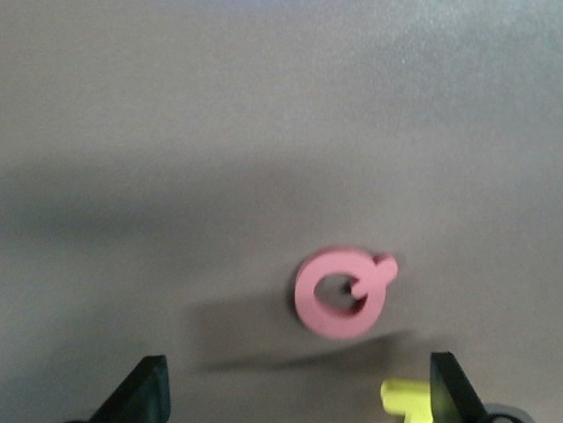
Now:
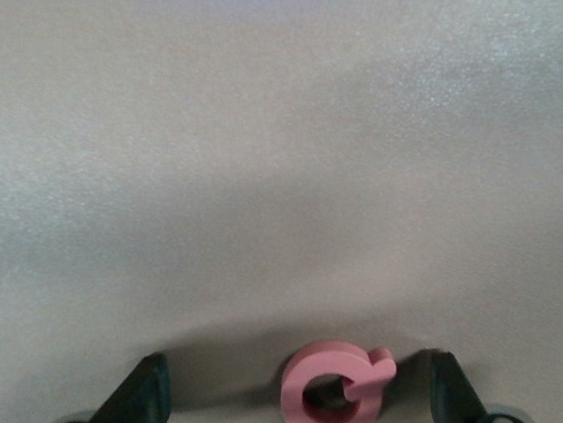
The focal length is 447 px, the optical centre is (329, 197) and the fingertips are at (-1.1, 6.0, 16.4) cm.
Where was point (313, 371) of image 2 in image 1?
[323, 270]
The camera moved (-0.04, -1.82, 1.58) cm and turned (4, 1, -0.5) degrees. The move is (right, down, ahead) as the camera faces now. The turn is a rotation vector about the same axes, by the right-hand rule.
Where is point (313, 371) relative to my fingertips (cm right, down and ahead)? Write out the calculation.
Same point in image 1: (323, 270)
Lens distortion: small
With the camera's turn undone = (323, 270) rotated by (-4, -1, 0.5) degrees = (314, 302)
Shift in y = 302 − 371 = -69 px
Pixels from centre = 302 − 197 = 105 px
Depth = (focal length × move down − pixels from centre × move ahead) / shift = (447 × (-1.82) − 105 × 1.58) / (-69) = (-813.54 − 165.9) / (-69) = -979.44 / (-69) = 14.2 cm
Right of the camera = (x − centre x) × depth / focal length = (313 − 329) × 14.2 / 447 = -0.5 cm
Down from the camera = (y − centre y) × depth / focal length = (371 − 197) × 14.2 / 447 = 5.5 cm
From the fingertips = (right, down, depth) − fingertips = (-0.5, 5.5, 14.2) − (-1.1, 6.0, 16.4) = (0.6, -0.5, -2.2) cm
Between the fingers? yes
